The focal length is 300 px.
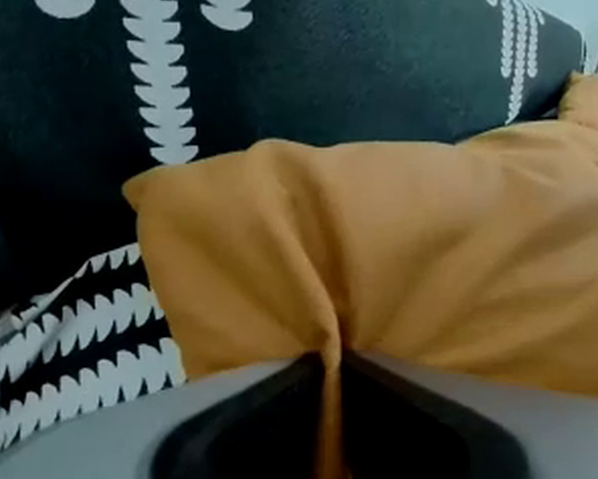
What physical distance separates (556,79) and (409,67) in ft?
2.021

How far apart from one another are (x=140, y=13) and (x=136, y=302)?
0.237m

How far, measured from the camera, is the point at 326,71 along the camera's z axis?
0.941 feet

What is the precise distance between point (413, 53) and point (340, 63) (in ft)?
0.394

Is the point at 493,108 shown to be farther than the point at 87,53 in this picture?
Yes

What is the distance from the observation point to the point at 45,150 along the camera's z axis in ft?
0.639

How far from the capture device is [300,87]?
0.283 meters

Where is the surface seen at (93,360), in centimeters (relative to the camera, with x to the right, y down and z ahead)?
(-15.9, 9.7, 21.0)

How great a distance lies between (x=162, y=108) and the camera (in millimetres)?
229

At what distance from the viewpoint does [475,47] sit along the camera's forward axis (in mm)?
381

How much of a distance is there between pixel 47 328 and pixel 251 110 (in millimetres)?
260

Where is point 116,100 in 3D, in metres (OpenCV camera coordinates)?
(-0.146, -0.107, 0.207)

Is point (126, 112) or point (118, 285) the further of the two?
point (118, 285)

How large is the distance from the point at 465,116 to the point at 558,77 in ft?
1.606

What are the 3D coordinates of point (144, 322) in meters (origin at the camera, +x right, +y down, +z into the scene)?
(-0.128, 0.071, 0.239)

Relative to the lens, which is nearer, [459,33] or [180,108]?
[180,108]

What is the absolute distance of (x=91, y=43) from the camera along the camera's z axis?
17.7 centimetres

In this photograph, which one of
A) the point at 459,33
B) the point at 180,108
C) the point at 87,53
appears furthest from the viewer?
the point at 459,33

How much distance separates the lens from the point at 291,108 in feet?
0.951

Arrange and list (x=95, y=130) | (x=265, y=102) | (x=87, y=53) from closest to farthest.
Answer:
(x=87, y=53) < (x=95, y=130) < (x=265, y=102)

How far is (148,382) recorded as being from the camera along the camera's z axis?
20.4 cm

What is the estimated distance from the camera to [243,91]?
0.844 ft

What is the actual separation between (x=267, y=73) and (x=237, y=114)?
0.158 feet
